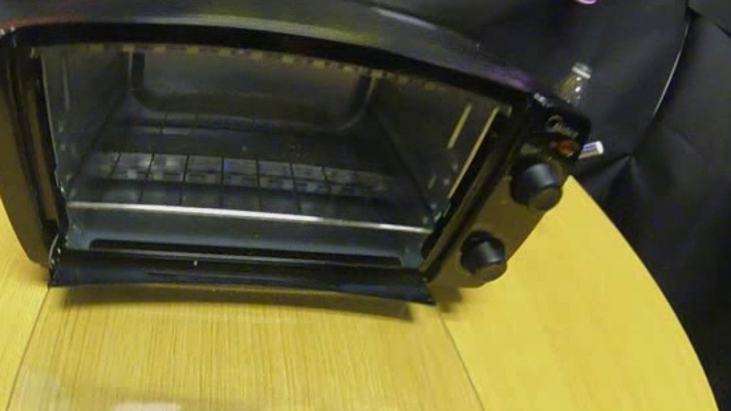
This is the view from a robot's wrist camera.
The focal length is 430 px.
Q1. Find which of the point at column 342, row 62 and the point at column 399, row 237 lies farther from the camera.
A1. The point at column 399, row 237.

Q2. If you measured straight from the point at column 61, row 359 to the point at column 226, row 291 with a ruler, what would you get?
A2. Approximately 11.4 cm.

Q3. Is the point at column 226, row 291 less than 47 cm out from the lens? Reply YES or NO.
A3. YES.

